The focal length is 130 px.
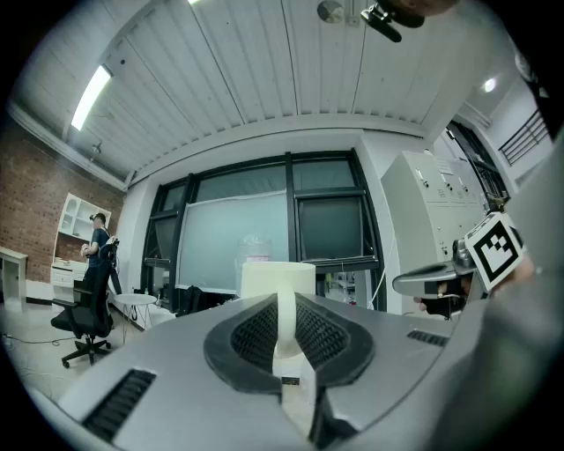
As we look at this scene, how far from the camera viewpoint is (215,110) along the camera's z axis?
1.257m

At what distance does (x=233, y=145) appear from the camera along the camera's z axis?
160.2 cm

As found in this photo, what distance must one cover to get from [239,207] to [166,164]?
5.541ft

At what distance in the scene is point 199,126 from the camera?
1.429m

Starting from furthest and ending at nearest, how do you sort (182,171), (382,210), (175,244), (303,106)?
1. (182,171)
2. (175,244)
3. (303,106)
4. (382,210)

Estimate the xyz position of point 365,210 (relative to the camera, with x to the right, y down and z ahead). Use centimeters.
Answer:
(94.0, -17.0, 139.1)

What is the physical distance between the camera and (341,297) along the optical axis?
1.608 meters

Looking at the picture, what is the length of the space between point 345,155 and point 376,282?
1697mm

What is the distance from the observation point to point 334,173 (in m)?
1.715

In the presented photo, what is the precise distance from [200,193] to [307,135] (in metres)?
1.865

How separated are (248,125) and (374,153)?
5.423 feet

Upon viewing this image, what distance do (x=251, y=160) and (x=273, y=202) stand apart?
806 millimetres

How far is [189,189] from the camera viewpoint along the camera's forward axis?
1.915 m

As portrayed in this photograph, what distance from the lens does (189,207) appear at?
1.841m

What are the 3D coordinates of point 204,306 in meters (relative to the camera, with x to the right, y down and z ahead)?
(-0.925, 0.947, 1.289)

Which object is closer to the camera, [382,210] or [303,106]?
[382,210]

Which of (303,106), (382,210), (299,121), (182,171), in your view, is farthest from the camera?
(182,171)

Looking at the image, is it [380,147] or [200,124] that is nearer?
[380,147]

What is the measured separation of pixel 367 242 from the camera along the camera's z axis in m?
1.398

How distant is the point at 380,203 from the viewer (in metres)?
1.197

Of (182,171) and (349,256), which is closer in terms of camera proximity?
(349,256)

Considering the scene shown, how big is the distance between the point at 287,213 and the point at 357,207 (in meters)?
0.871

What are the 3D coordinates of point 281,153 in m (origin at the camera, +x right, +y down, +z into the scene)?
(-0.031, -1.027, 1.758)
